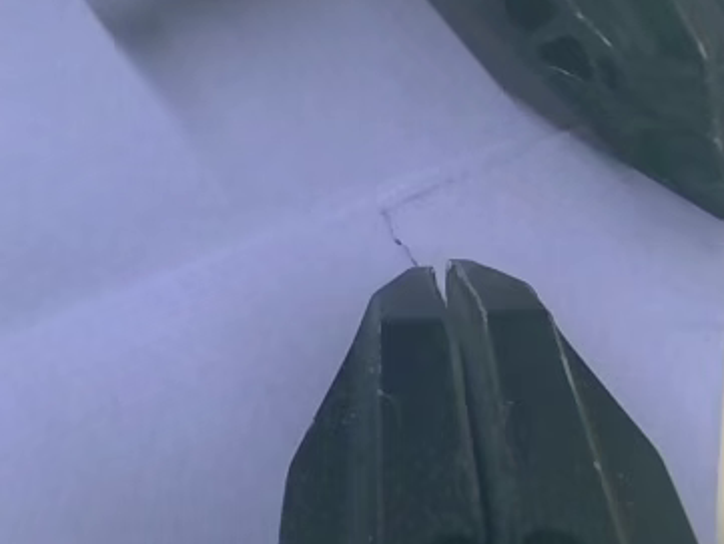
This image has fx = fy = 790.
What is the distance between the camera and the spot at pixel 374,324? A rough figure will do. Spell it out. Eight centimetres.
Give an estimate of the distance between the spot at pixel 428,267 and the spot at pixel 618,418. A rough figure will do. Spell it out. Three centimetres.
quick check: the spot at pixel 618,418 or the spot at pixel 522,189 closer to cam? The spot at pixel 618,418.
